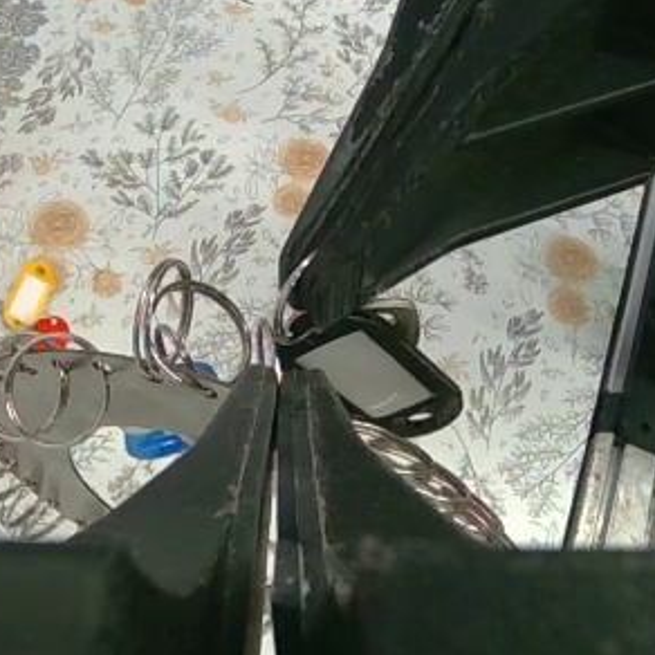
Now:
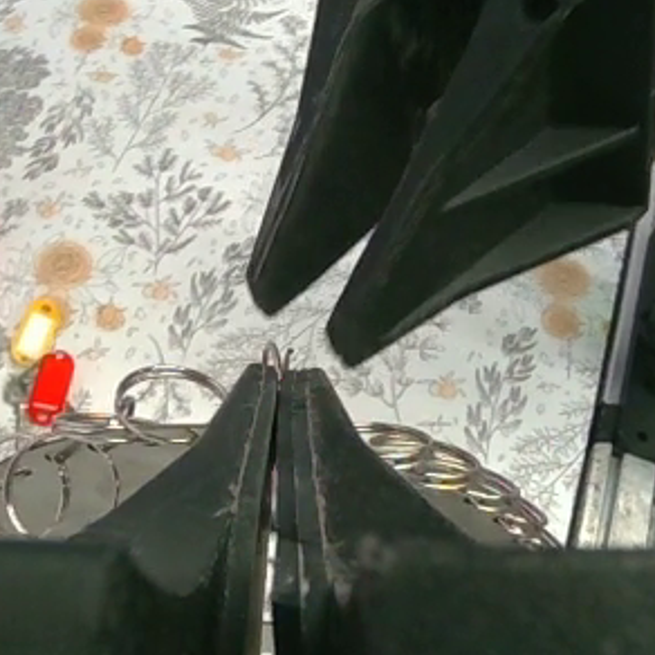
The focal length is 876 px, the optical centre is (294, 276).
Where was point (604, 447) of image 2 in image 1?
[606, 437]
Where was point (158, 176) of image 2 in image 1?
[159, 135]
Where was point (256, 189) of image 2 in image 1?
[260, 154]
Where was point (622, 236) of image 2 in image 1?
[632, 217]
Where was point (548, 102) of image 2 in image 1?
moved
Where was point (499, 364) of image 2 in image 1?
[503, 347]
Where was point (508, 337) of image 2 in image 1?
[513, 320]
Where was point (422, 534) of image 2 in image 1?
on the gripper
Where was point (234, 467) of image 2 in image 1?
on the gripper
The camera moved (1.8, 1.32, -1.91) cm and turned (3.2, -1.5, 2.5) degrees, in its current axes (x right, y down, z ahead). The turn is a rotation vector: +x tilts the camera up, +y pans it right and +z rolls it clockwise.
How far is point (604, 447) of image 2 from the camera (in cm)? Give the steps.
In image 1: (606, 437)
Lens distortion: small
With the camera's turn undone = (606, 437) rotated by (-3.2, 1.5, -2.5) degrees = (644, 475)
Shift in x = 644 - 604 = 40 px
Pixels from centre = 644 - 294 = 350 px
Depth = (focal length * move right - pixels from centre * move ahead) / shift = (876 * 1.8 - 350 * (-1.91)) / 40 = (1576.8 - (-668.5)) / 40 = 2245.3 / 40 = 56.1 cm
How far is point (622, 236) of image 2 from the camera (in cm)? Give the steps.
In image 1: (632, 217)
Lens distortion: small
With the camera's turn undone = (632, 217) rotated by (-3.2, 1.5, -2.5) degrees = (656, 250)
Shift in x = 656 - 622 = 34 px
Pixels from centre = 656 - 294 = 362 px
Depth = (focal length * move right - pixels from centre * move ahead) / shift = (876 * 1.8 - 362 * (-1.91)) / 34 = (1576.8 - (-691.42)) / 34 = 2268.22 / 34 = 66.7 cm
